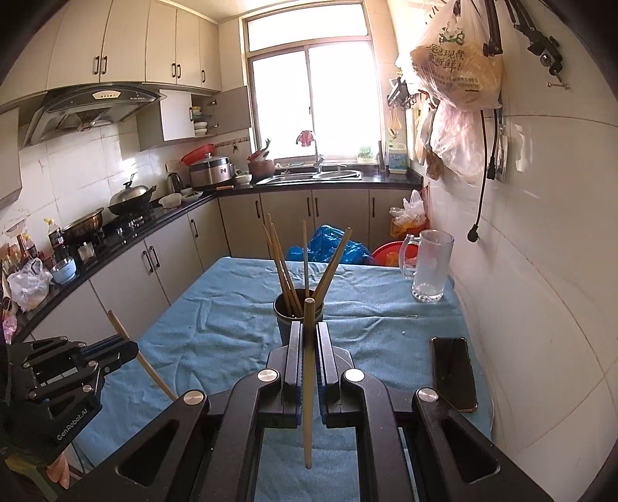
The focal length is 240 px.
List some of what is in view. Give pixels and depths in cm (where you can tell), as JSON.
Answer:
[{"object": "glass mug", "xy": [429, 270]}, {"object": "phone", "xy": [452, 372], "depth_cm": 32.3}]

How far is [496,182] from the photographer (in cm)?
44.3

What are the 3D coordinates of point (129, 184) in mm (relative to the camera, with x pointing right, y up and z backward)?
(-1102, 524, -1128)

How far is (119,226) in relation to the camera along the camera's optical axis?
3.417ft

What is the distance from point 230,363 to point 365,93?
84.32 inches

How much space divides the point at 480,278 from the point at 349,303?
43.3 cm

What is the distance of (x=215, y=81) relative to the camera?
1.566 meters

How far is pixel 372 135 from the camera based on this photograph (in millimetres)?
1756

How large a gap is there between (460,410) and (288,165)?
213.9 centimetres

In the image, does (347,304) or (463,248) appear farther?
(463,248)

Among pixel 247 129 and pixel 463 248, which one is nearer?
pixel 463 248

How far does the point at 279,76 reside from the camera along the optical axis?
5.416 ft

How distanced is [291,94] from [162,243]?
5.485 ft

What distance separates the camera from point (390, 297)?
1.764 ft

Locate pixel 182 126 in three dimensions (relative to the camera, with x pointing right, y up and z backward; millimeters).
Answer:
(-962, 1109, -1455)

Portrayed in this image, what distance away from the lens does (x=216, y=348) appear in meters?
0.438

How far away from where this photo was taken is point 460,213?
2.384 feet

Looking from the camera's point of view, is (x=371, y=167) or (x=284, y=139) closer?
(x=371, y=167)
